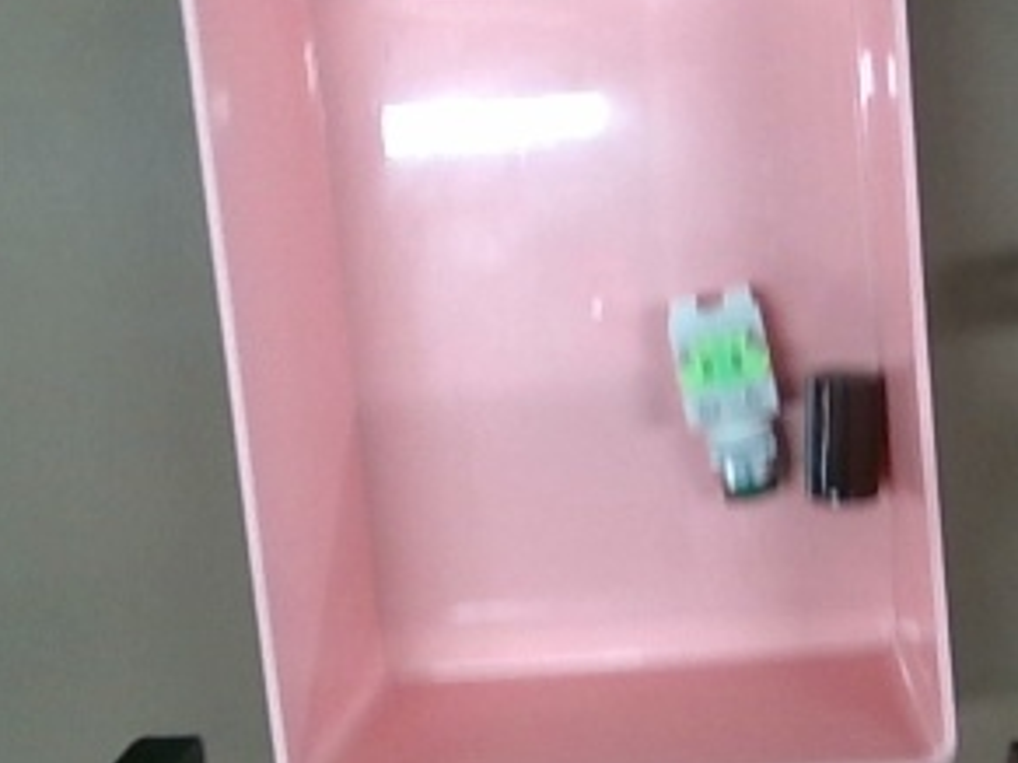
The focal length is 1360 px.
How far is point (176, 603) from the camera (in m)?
0.579
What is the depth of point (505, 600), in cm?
57.5
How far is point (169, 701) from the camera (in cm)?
58.4
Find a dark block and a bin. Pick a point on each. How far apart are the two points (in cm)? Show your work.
Dark block: at (844, 432), depth ≈ 53.6 cm
Bin: at (512, 505), depth ≈ 57.1 cm
Difference across the image ≈ 14.0 cm
Depth difference = 57.1 − 53.6 = 3.5 cm
Distance = √(difference across the image² + depth difference²) = √(14.0² + 3.5²) = 14.4 cm
